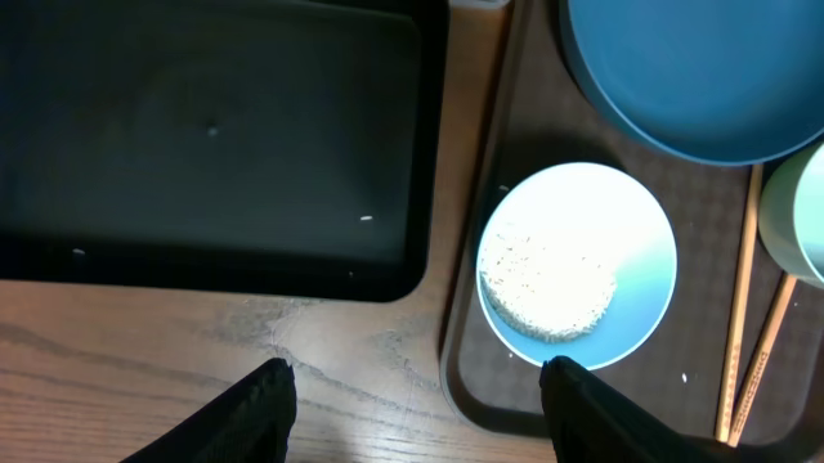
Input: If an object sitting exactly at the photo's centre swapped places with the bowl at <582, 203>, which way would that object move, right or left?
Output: right
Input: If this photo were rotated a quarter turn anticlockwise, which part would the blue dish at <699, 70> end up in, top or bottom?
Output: top
